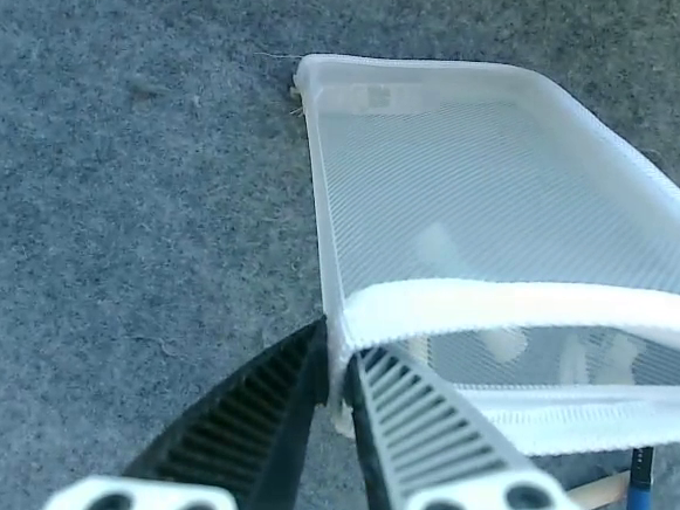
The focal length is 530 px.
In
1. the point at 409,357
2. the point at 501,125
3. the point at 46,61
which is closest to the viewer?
the point at 409,357

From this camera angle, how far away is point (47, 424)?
288mm

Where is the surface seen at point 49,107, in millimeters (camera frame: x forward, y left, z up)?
(291, 158, 81)

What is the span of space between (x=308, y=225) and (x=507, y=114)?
0.391 ft

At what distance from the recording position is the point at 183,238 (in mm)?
291

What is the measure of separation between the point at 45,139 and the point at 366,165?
0.589ft

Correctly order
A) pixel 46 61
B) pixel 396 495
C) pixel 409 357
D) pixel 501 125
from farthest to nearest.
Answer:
1. pixel 46 61
2. pixel 501 125
3. pixel 409 357
4. pixel 396 495

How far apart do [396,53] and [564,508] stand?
10.47 inches

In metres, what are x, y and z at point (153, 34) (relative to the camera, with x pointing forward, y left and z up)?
(0.292, 0.102, 0.121)

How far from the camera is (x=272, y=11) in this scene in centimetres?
29.3

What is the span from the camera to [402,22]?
0.293 meters

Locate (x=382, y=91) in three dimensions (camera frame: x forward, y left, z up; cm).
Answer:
(27.6, -2.2, 8.5)

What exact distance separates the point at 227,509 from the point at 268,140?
0.792ft

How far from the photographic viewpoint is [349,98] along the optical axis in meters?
0.277

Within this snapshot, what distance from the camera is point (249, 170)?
29.2 cm

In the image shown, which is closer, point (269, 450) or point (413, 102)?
point (269, 450)

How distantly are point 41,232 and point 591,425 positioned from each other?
281 mm

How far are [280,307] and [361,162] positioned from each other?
94mm

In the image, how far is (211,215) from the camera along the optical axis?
0.955 ft

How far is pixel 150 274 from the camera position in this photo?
0.952ft

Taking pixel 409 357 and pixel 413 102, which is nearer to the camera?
pixel 409 357

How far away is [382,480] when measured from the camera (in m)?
0.084

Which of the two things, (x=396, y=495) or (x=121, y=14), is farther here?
(x=121, y=14)
